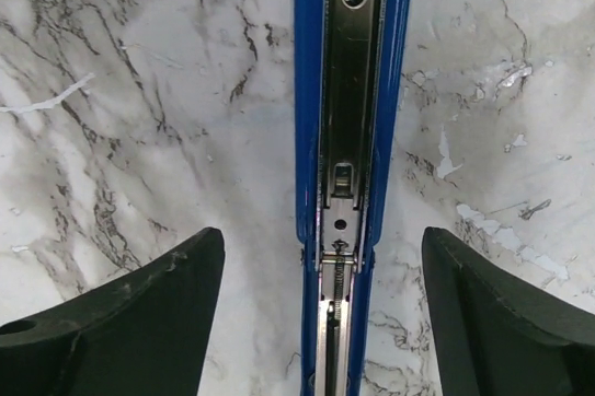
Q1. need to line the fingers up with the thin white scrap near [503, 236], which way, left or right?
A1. right

